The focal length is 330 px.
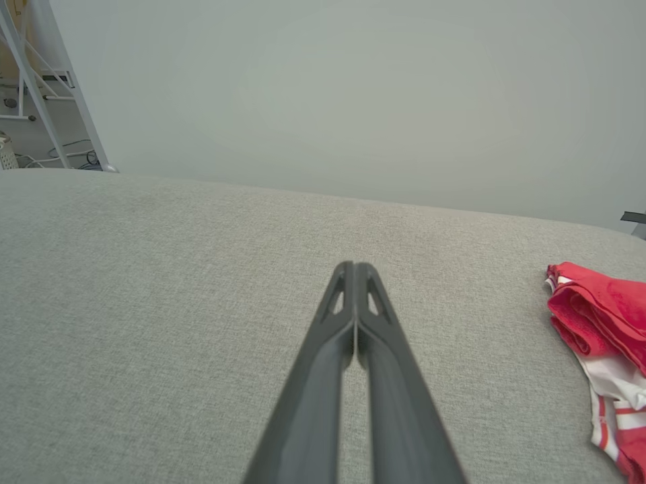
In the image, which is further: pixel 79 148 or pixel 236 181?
pixel 79 148

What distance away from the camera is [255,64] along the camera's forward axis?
61.0 centimetres

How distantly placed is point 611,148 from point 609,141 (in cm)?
1.6

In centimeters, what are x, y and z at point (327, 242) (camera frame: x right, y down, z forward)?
(0.5, 0.0, 36.9)

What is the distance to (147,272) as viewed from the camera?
0.33m

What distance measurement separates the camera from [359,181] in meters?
0.69

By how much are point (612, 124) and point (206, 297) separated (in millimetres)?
677

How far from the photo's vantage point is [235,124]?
694 mm

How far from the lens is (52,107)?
233.3 cm

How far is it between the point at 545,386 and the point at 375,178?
514mm

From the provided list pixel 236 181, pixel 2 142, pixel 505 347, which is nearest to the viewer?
pixel 505 347

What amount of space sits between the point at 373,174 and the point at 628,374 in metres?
0.53

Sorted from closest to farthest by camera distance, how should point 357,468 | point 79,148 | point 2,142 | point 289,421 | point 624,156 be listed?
point 289,421
point 357,468
point 624,156
point 2,142
point 79,148

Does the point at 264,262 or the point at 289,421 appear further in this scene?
the point at 264,262

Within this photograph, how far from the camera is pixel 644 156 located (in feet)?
1.73

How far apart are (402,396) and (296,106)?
2.122 feet

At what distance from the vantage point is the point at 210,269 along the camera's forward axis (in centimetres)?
32.7

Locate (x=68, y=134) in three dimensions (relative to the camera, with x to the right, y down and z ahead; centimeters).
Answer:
(-140.1, -59.3, 185.5)

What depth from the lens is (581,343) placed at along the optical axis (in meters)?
0.24

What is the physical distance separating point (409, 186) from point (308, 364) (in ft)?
2.12

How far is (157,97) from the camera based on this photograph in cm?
70.4

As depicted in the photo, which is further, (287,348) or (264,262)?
(264,262)

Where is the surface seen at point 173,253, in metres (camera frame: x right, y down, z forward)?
(-0.154, 0.012, 0.349)
